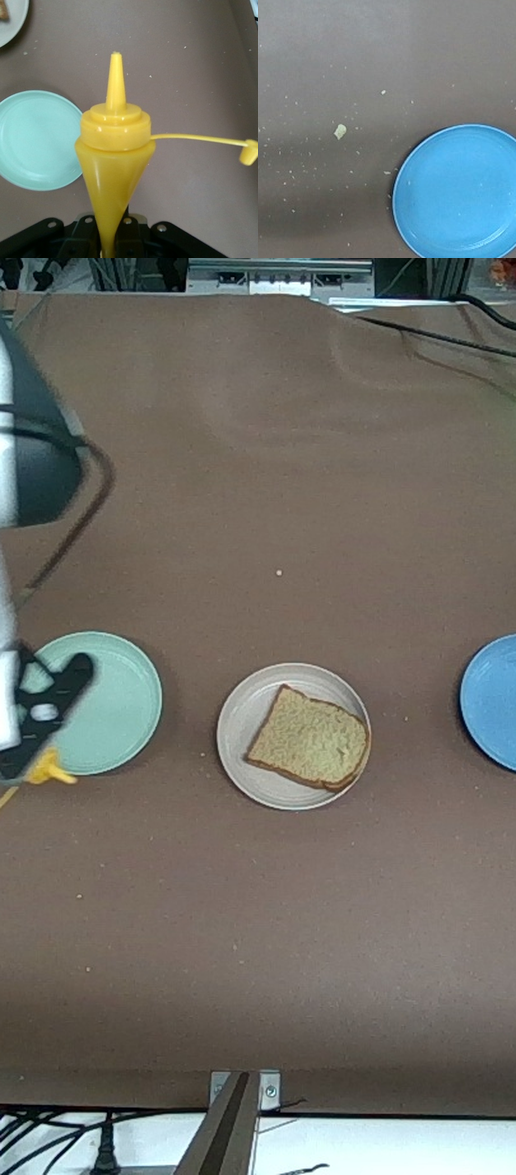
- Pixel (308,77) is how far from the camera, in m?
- 0.549 m
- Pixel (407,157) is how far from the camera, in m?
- 0.585 m
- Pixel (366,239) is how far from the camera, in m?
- 0.594 m
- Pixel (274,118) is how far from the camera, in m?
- 0.549 m
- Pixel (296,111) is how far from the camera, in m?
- 0.553 m
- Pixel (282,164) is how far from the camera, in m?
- 0.560 m
